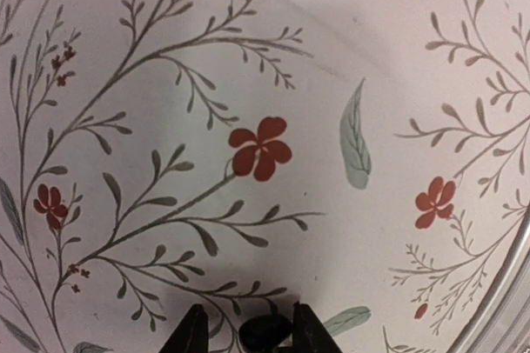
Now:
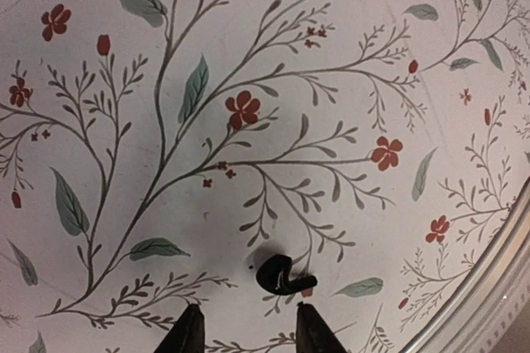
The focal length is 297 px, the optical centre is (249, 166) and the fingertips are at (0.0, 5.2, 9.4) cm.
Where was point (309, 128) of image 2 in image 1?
[120, 186]
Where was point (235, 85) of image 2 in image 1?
[30, 185]
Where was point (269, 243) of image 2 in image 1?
[172, 323]
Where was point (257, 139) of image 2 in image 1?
[80, 229]
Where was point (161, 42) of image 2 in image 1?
out of view
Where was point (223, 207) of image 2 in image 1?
[103, 304]
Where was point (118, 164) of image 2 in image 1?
[17, 295]
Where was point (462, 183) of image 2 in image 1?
[451, 109]
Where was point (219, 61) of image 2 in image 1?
[7, 169]
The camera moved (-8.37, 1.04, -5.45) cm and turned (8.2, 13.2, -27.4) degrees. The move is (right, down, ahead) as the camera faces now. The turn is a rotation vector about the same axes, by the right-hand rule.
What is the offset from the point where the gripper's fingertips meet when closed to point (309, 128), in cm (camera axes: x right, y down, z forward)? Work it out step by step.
Match in image 1: (120, 186)
Lens distortion: small
Without the rotation = (120, 186) rotated by (-8.2, -13.2, 27.4) degrees = (25, 145)
Shift in x = 25 - 309 = -284 px
Pixels from centre = 25 - 249 = -224 px
Depth = (focal length * move right - pixels from centre * move ahead) / shift = (297 * (-8.37) - (-224) * (-5.45)) / (-284) = (-2485.89 - 1220.8) / (-284) = -3706.69 / (-284) = 13.1 cm
Right of the camera = (x - centre x) * depth / focal length = (309 - 249) * 13.1 / 297 = 2.6 cm
Down from the camera = (y - centre y) * depth / focal length = (128 - 166) * 13.1 / 297 = -1.7 cm
From the fingertips = (right, down, depth) - fingertips = (2.6, -1.7, 13.1) - (0.0, 5.2, 9.4) = (2.6, -6.9, 3.7) cm
Would the fingertips close on that exact spot? no
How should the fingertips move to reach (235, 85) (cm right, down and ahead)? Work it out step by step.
Match in image 1: (30, 185)
Lens distortion: too large to triangulate
Depth ≈ 12.0 cm
Right of the camera = (x - centre x) * depth / focal length = (235 - 249) * 12.0 / 297 = -0.6 cm
Down from the camera = (y - centre y) * depth / focal length = (85 - 166) * 12.0 / 297 = -3.3 cm
From the fingertips = (right, down, depth) - fingertips = (-0.6, -3.3, 12.0) - (0.0, 5.2, 9.4) = (-0.6, -8.5, 2.6) cm
Would the fingertips close on that exact spot? no
